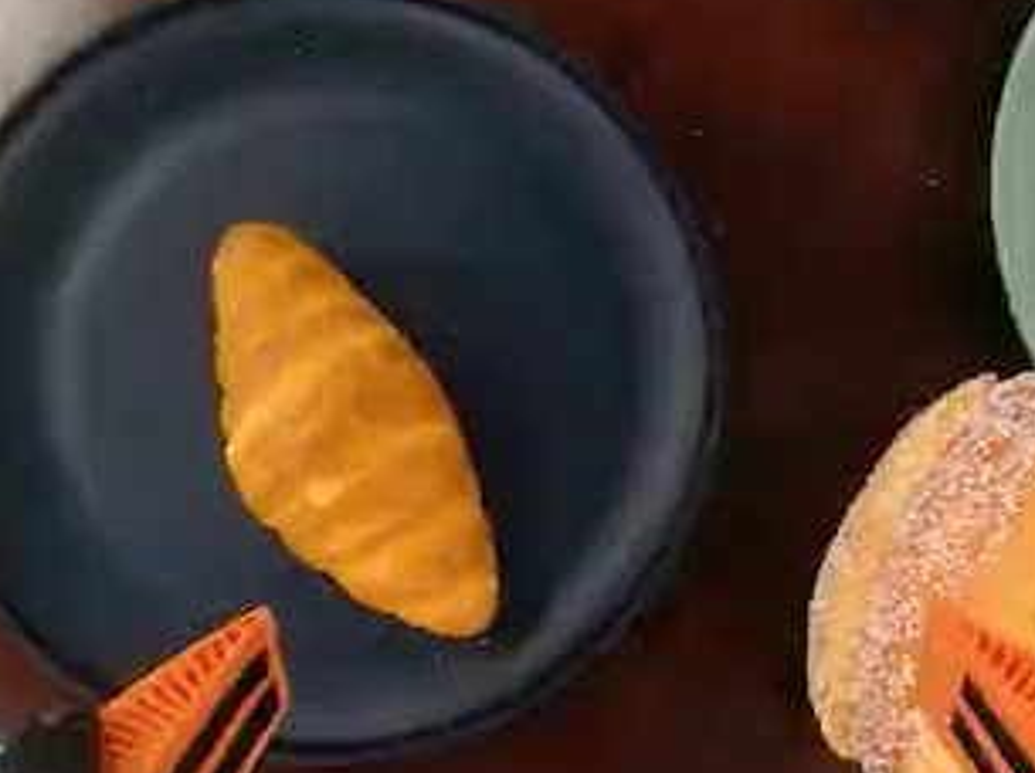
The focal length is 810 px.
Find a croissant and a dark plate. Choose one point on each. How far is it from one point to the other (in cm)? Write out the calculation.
Croissant: at (337, 418), depth ~ 23.3 cm
Dark plate: at (381, 116), depth ~ 27.8 cm
Difference in the image plane ~ 10.7 cm
Depth difference = 27.8 - 23.3 = 4.5 cm
Distance = sqrt(difference in the image plane**2 + depth difference**2) = sqrt(10.7**2 + 4.5**2) = 11.6 cm
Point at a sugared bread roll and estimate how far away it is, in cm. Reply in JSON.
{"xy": [985, 503], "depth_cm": 23.3}
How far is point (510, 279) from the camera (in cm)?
28.0
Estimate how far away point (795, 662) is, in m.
0.29
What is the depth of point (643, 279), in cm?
27.8
